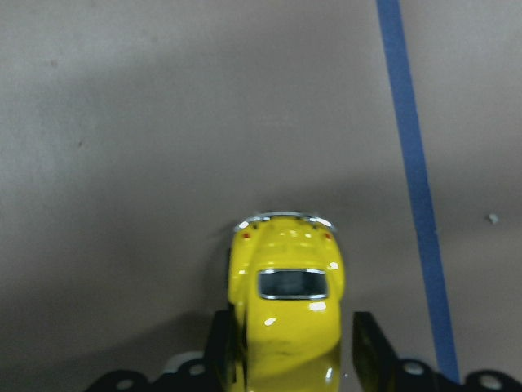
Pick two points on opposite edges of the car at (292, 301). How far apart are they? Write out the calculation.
True size ≈ 4.3 cm
Endpoints: (229, 301), (339, 301)
Size in pixels = 339 − 229 = 110 px
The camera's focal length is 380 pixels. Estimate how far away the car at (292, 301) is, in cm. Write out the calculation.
Distance = focal length × true size ÷ size in pixels = 380 × 4.3 ÷ 110 = 14.9 cm
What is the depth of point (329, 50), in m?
0.173
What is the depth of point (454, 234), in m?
0.196
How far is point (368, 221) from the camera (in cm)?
18.9
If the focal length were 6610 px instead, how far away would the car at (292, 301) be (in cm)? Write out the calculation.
Distance = focal length × true size ÷ size in pixels = 6610 × 4.3 ÷ 110 = 258.4 cm
